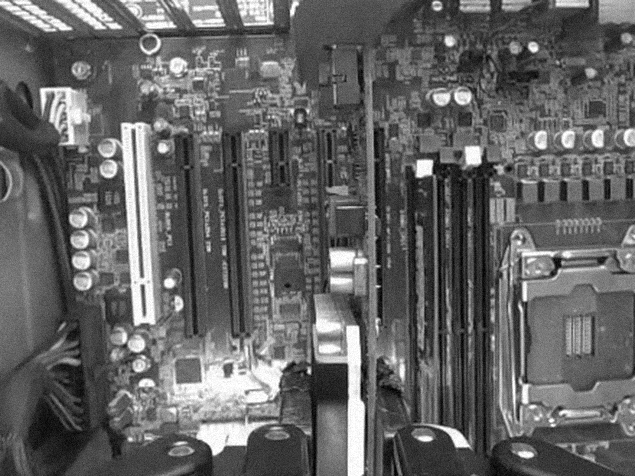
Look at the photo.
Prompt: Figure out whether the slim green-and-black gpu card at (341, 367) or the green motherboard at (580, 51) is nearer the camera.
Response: The slim green-and-black gpu card

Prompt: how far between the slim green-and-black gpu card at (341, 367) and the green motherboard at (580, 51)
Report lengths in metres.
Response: 0.201 m

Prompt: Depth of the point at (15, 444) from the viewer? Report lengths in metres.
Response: 0.189 m

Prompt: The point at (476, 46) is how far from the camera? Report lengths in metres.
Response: 0.249 m

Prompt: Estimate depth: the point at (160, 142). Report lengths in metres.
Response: 0.237 m

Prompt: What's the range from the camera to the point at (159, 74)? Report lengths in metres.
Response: 0.244 m

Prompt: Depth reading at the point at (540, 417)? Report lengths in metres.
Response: 0.269 m

